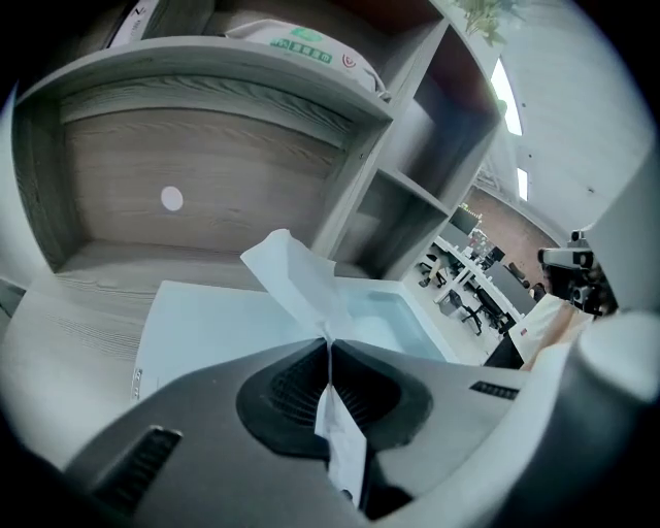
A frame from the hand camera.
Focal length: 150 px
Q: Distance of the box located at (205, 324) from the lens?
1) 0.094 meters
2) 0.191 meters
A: 2) 0.191 meters
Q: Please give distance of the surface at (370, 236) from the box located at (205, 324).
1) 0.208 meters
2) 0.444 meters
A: 2) 0.444 meters
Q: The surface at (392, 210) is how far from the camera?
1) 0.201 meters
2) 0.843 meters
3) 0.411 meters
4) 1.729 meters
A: 3) 0.411 meters
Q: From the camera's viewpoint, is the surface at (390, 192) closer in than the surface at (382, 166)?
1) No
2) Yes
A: 1) No
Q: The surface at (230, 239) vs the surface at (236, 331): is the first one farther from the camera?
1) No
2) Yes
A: 2) Yes
